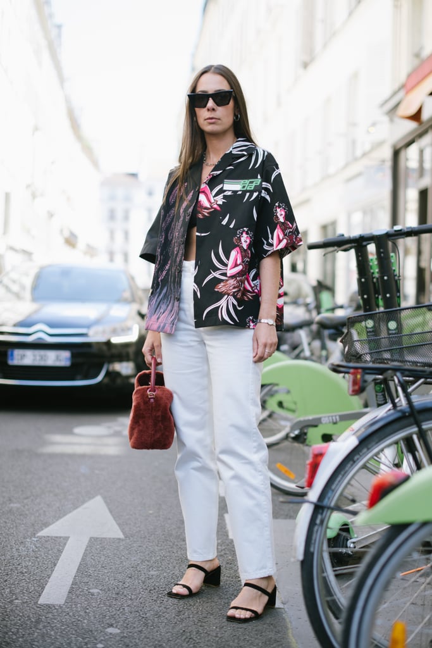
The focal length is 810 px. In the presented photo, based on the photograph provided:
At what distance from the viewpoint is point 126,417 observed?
24.4ft

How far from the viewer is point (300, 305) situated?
9.64 meters

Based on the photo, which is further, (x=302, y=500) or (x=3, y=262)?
(x=3, y=262)

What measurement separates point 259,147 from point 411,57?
11595 mm

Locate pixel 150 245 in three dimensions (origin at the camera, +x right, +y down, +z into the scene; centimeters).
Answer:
(-25, -30, 315)

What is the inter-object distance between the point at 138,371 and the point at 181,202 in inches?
185

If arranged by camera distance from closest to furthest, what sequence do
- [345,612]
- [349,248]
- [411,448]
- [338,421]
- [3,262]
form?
1. [345,612]
2. [411,448]
3. [349,248]
4. [338,421]
5. [3,262]

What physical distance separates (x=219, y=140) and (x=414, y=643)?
183cm

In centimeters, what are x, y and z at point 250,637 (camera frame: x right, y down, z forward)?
(11, 102, 264)

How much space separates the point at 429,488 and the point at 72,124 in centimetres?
4998

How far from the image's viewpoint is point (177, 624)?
2.72 metres

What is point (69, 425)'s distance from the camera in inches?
267

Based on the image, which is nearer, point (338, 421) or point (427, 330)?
point (427, 330)

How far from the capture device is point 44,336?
7258 mm

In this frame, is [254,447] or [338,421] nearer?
[254,447]

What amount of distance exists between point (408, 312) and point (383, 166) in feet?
41.2

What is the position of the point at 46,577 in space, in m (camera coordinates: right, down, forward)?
(-0.65, 0.97, 3.13)

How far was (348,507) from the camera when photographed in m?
2.23

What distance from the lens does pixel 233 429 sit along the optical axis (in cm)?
285

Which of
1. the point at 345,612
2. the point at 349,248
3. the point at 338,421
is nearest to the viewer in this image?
the point at 345,612

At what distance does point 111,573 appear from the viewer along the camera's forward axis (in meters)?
3.23

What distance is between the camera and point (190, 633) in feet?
8.66

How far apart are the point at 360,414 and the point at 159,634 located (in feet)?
6.69
